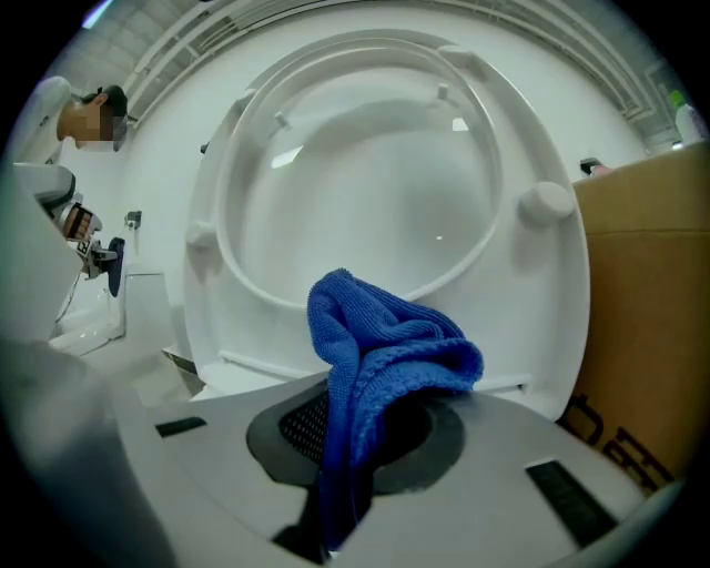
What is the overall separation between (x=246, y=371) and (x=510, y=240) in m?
0.315

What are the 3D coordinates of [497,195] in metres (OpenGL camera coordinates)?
(0.151, 0.099, -0.137)

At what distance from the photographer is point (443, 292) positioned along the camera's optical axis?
0.500ft

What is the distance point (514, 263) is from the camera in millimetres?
135

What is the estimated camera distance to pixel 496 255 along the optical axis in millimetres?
141

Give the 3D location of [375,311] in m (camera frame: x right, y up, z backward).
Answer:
(0.009, -0.013, -0.089)

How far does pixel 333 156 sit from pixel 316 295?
198 millimetres

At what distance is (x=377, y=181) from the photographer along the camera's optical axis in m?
0.172

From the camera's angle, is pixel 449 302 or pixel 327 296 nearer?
pixel 327 296

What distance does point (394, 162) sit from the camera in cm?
16.8

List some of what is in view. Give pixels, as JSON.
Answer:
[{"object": "raised seat", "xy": [543, 266]}]

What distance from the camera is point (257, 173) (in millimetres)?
209

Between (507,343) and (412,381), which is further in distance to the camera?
(507,343)

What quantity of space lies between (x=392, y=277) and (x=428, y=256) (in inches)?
1.69

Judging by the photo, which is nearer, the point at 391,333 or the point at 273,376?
the point at 391,333

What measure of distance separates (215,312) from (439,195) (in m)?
0.302

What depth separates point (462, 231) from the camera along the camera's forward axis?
15.1cm

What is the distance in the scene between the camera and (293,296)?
18.9 cm
